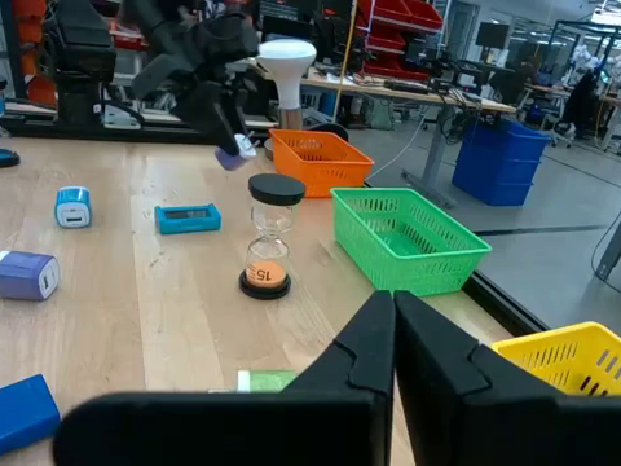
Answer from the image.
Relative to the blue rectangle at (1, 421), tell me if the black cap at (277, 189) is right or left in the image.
Right
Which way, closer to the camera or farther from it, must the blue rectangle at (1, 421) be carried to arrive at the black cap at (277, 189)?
Farther
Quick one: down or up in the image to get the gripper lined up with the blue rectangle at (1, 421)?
Down
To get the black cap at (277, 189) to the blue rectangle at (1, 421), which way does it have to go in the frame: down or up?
Down
